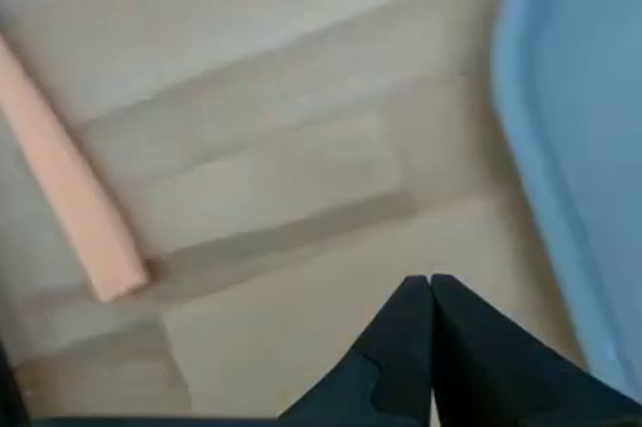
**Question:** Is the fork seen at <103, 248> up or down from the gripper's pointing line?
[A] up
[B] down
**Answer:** B

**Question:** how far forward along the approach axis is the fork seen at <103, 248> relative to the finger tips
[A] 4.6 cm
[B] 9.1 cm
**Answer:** B

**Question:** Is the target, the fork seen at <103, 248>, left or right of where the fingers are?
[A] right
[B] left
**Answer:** B

